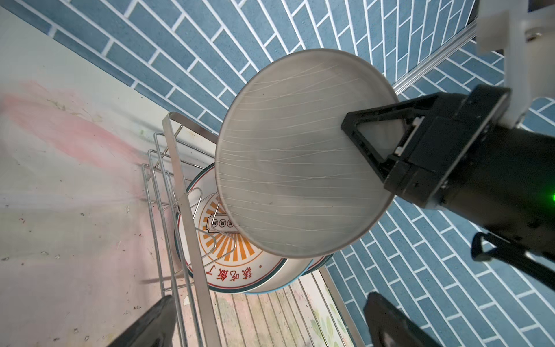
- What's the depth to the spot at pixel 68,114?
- 0.266 m
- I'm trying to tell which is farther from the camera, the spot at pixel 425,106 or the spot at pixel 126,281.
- The spot at pixel 126,281
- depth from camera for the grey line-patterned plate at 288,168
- 0.222 m
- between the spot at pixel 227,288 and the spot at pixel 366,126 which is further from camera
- The spot at pixel 227,288
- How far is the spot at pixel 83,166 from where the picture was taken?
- 0.243 m
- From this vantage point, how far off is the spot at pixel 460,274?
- 0.557 m
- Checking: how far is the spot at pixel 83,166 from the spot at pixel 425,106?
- 0.359 m
